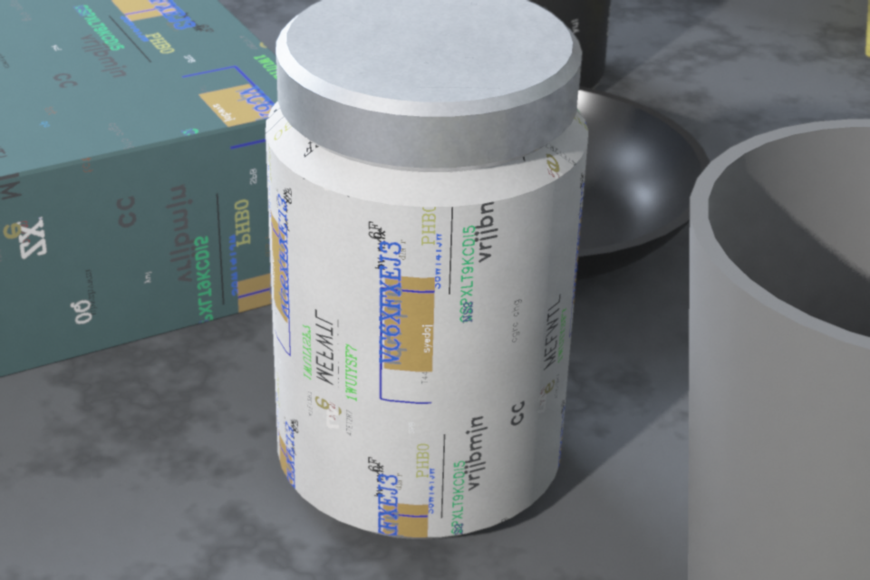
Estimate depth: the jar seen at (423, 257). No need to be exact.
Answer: 12 in
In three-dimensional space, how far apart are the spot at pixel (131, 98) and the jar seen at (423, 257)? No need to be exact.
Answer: 5 in
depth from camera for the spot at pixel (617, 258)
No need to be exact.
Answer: 17 in
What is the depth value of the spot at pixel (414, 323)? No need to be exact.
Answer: 13 in
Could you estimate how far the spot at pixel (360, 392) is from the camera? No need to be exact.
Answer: 13 in
